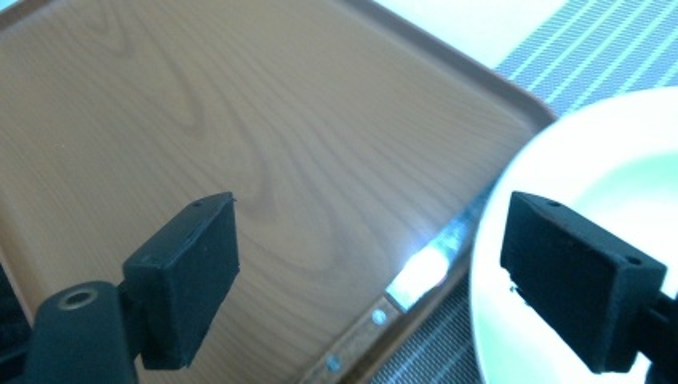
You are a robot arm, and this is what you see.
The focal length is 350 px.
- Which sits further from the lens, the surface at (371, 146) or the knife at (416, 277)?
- The surface at (371, 146)
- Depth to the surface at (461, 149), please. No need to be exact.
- Approximately 19 centimetres
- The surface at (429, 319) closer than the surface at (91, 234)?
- Yes
